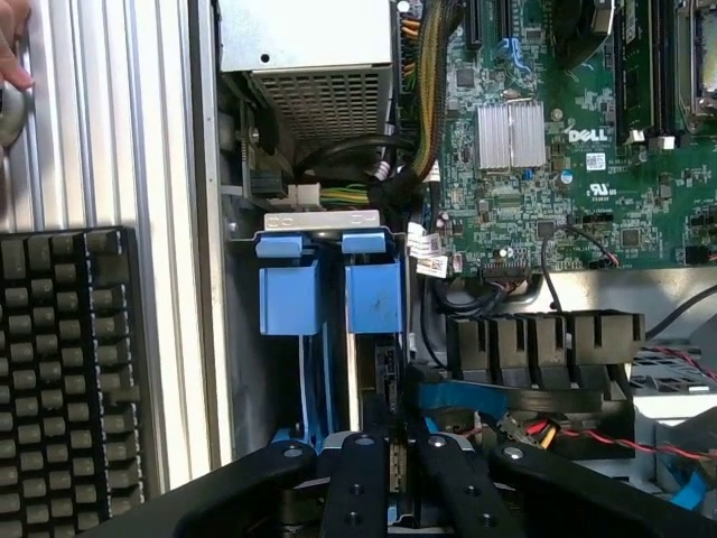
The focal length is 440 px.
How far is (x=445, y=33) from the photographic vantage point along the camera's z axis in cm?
22.3

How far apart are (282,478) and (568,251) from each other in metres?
0.27

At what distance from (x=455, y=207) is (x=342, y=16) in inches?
6.76

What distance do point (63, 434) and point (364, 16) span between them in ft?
1.07

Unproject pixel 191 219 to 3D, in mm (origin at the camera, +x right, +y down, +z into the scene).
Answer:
(-127, -42, 336)

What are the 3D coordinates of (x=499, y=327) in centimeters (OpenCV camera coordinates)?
(7.5, 2.8, 23.3)

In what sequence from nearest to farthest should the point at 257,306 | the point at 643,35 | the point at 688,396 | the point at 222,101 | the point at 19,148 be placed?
1. the point at 222,101
2. the point at 257,306
3. the point at 688,396
4. the point at 643,35
5. the point at 19,148

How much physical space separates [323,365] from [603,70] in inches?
10.85

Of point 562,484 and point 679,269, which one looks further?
point 679,269

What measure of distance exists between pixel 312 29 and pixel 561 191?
0.710 feet

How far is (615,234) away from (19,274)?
0.41m

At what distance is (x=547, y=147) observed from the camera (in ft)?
0.99

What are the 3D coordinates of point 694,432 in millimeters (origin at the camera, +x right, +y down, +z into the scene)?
(150, 71, 195)

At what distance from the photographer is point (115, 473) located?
30.4 cm

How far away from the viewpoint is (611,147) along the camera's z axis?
0.989 ft

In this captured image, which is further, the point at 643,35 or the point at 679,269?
the point at 679,269

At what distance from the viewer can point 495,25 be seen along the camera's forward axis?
30.1 centimetres

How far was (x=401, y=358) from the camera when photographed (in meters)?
0.18

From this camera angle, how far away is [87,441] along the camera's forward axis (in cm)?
30.3

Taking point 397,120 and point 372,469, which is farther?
point 397,120

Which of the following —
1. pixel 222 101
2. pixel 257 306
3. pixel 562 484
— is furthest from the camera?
pixel 257 306

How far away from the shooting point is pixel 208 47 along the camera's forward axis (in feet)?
0.51

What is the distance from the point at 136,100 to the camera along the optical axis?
1.093ft
